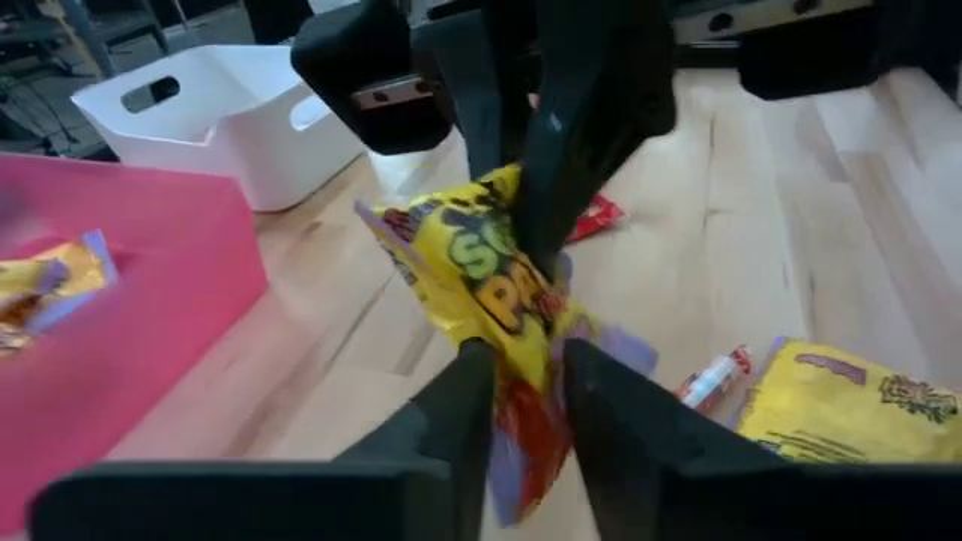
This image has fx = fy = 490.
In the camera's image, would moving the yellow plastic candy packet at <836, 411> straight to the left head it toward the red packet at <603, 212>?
yes

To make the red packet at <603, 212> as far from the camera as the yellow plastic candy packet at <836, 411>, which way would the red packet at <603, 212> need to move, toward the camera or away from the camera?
toward the camera

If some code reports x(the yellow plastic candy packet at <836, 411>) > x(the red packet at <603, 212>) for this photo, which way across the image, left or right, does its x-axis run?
right

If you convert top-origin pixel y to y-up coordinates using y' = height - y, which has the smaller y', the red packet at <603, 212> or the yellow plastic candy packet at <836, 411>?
the yellow plastic candy packet

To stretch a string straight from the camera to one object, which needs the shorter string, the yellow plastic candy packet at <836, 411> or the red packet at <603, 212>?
the yellow plastic candy packet

